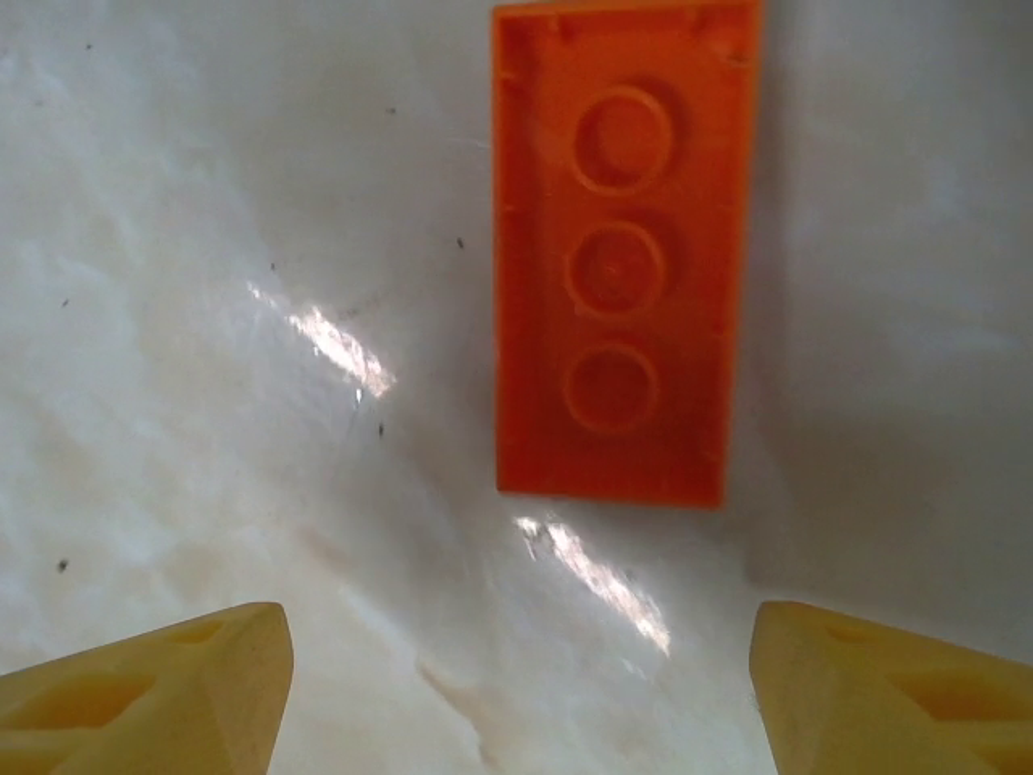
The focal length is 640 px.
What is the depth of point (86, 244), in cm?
11.1
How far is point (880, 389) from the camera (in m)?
0.092
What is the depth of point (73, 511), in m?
0.126
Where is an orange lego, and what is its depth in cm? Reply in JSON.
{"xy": [625, 97], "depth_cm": 7.8}
